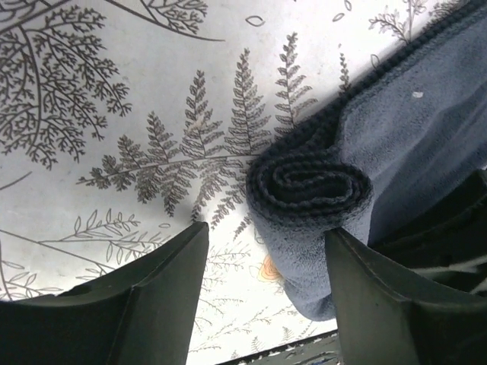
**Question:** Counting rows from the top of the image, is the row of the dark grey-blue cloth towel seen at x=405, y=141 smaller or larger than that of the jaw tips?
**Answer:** smaller

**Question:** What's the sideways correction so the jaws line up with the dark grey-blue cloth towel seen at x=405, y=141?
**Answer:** right 76 millimetres

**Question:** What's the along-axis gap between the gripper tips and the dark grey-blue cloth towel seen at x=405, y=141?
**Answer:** 52 millimetres

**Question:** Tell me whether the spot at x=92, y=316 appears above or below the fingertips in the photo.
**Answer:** below

